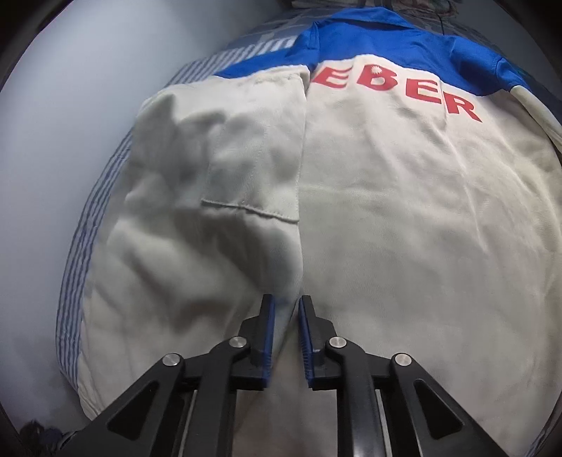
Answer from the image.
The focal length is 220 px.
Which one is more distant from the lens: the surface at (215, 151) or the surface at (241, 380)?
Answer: surface at (215, 151)
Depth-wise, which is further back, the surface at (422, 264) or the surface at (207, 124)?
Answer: surface at (207, 124)
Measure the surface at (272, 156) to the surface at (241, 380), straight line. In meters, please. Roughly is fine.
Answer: 0.12
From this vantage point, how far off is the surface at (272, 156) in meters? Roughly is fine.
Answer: 0.13
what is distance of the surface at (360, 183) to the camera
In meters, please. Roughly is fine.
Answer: 0.14
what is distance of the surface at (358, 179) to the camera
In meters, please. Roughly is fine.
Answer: 0.14
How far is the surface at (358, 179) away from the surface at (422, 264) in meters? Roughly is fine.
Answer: 0.07
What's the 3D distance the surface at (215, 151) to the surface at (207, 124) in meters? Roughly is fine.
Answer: 0.03
